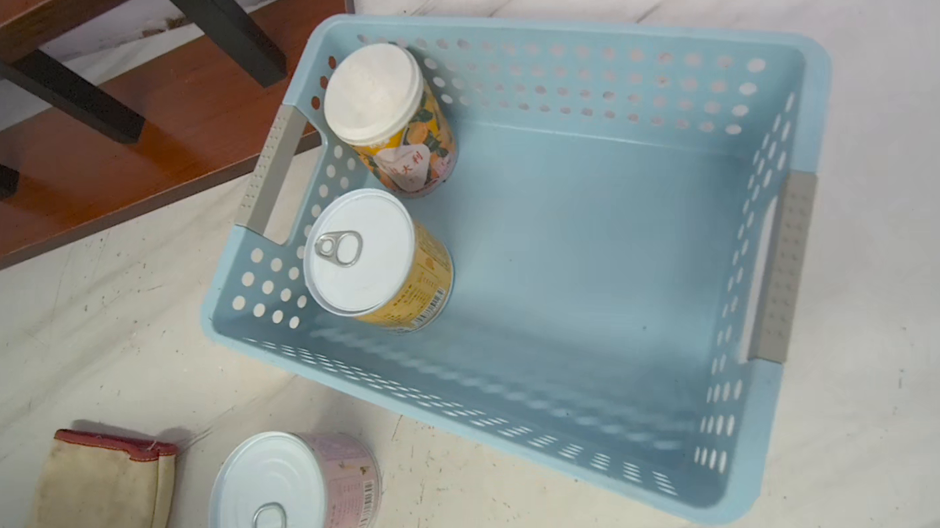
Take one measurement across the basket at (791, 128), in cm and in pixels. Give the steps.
Actual size ≈ 30.2 cm
Edges: (249, 182), (798, 289)
Size in the image = √((798 − 249)² + (289 − 182)²) = 559 px
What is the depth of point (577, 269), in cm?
29.8
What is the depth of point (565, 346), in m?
0.288
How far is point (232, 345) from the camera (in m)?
0.254
